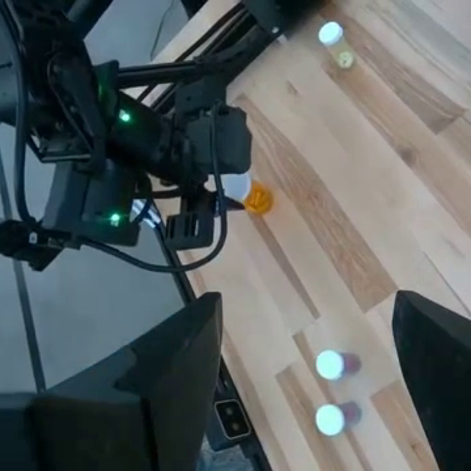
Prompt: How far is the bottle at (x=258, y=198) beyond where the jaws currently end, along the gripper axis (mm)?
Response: 429 millimeters

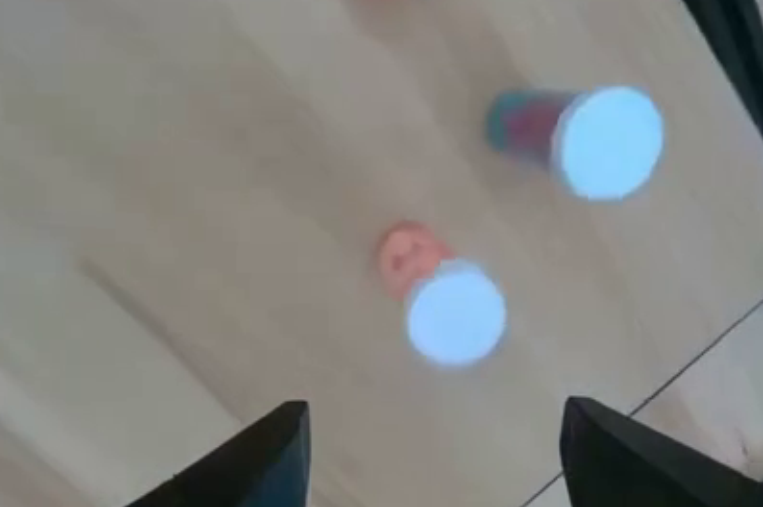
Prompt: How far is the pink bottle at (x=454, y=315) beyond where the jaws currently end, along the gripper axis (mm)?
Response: 55 millimeters

